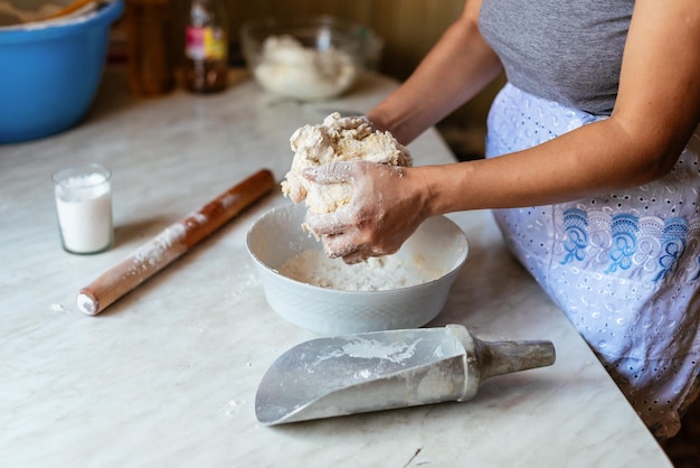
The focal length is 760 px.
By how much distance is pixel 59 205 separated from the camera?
1.26 m

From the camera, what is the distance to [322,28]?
2.21 metres

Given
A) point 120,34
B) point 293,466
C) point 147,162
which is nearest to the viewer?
point 293,466

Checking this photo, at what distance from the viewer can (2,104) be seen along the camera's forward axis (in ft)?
5.23

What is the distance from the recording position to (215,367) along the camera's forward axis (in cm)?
104

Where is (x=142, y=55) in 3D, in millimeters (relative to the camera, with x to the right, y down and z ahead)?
(-527, -453, 1921)

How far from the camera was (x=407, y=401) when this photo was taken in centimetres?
93

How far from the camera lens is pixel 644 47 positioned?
866 mm

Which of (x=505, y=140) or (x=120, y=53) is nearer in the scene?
(x=505, y=140)

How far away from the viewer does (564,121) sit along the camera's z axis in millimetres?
1125

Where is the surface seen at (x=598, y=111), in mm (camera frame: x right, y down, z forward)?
(358, -176, 1088)

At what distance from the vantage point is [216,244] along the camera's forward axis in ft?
4.43

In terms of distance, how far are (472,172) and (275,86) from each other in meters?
1.11

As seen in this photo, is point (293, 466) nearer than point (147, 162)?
Yes

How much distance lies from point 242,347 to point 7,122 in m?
0.89

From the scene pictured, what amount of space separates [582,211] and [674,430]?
0.39 m

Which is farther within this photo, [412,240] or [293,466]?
[412,240]

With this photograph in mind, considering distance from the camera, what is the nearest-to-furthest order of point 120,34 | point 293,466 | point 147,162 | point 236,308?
point 293,466 → point 236,308 → point 147,162 → point 120,34

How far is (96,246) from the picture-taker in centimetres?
129

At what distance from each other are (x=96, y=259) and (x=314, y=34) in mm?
1166

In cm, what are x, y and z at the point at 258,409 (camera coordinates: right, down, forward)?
(-11, 22, 93)

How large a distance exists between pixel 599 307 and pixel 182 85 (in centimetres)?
134

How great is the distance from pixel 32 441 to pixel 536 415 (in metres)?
0.62
